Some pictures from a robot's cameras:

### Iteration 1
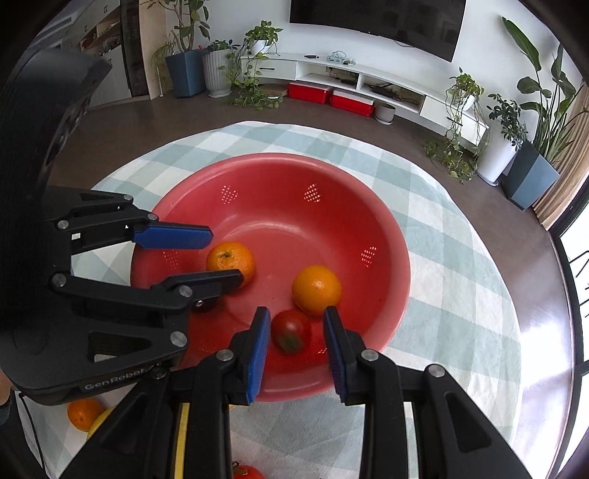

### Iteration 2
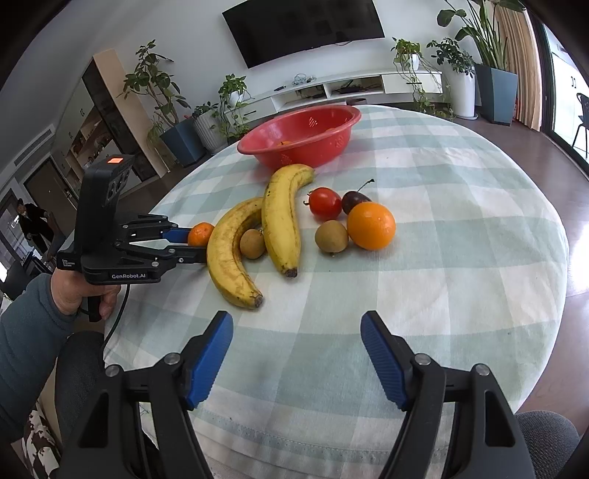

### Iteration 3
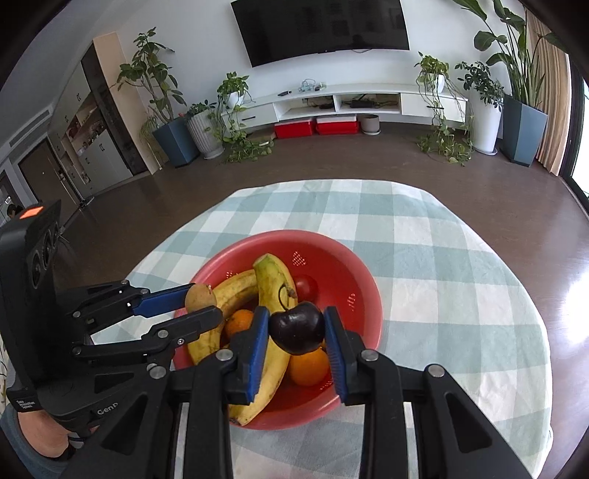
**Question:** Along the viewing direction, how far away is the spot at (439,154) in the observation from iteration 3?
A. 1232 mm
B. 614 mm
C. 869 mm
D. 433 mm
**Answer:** A. 1232 mm

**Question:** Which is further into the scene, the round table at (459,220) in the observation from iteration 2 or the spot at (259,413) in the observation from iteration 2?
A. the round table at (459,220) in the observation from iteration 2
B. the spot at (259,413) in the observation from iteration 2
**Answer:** A. the round table at (459,220) in the observation from iteration 2

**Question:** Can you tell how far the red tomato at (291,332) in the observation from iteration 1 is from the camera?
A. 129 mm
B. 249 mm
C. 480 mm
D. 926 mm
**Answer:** A. 129 mm

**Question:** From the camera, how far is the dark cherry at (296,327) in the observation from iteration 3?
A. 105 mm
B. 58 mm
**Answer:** A. 105 mm

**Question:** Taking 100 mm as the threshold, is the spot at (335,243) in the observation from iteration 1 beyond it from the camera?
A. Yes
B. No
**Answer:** A. Yes

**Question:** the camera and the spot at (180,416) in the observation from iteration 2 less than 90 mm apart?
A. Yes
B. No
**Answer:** A. Yes

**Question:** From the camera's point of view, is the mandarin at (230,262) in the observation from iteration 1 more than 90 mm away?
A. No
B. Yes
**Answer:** B. Yes

